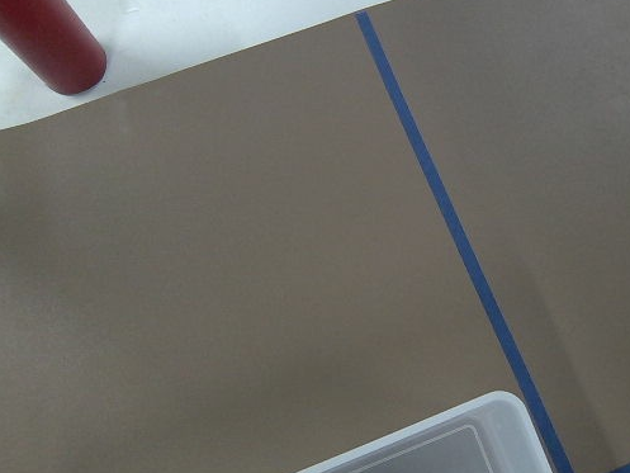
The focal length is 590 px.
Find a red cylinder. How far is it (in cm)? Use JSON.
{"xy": [48, 27], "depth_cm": 50.2}
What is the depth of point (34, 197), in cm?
44.5
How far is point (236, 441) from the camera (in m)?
0.398
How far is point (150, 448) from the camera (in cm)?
39.7
